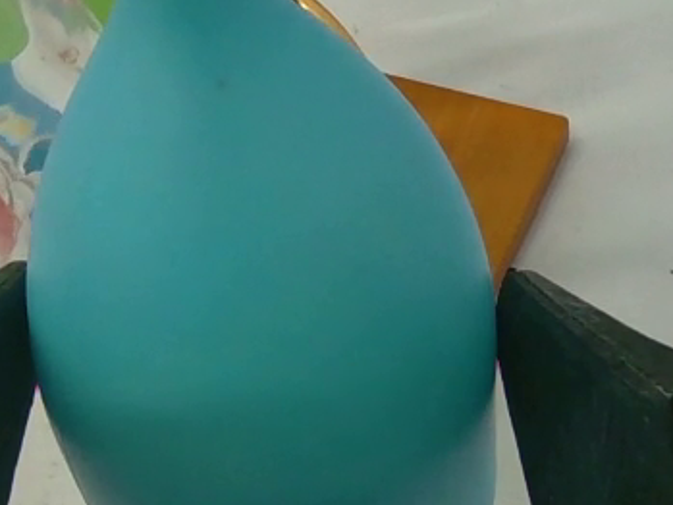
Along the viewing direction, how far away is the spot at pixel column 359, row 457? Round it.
0.12 metres.
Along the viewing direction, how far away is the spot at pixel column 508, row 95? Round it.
0.45 metres.
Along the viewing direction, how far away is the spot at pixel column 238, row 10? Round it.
0.10 metres.
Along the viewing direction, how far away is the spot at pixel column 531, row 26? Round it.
0.47 metres.
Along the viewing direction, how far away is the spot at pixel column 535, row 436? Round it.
0.13 metres.
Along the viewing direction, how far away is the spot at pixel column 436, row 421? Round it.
0.12 metres.
